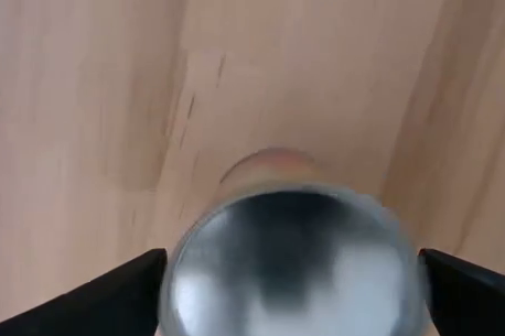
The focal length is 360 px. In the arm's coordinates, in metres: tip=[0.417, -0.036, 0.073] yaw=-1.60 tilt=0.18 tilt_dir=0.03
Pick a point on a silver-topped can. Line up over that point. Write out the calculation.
Silver-topped can: at (289, 289)
Going straight down, the gripper lands at: (300, 262)
Error right in the picture ≈ -0.005 m
Error up in the picture ≈ 0.002 m
Picture right, in the arm's axes = (cos(yaw), sin(yaw)) = (cos(-1.60), sin(-1.60)) = (-0.029, -1.000)
Picture up, in the arm's axes = (-sin(yaw), cos(yaw)) = (1.000, -0.029)
Move = error right × picture right + error up × picture up = -0.005 × (-0.029, -1.000) + 0.002 × (1.000, -0.029) = (0.002, 0.005) m
New position = tip + move = (0.417, -0.036) + (0.002, 0.005) = (0.419, -0.031) m
Length of the move = √(0.002² + 0.005²) = 0.005 m
Lined up already (within 0.02 m)? 0.005 < 0.02, so yes
